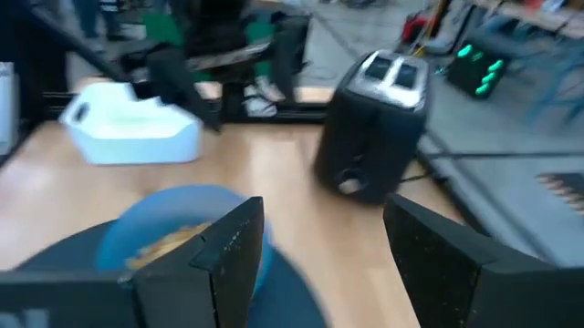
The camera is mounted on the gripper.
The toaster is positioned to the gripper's right.
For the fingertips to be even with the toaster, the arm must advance 12in.
